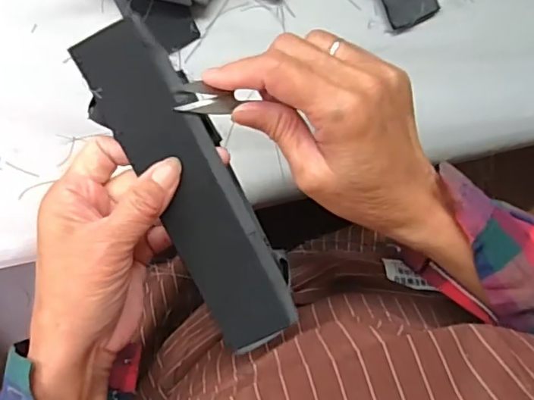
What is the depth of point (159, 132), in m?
0.278
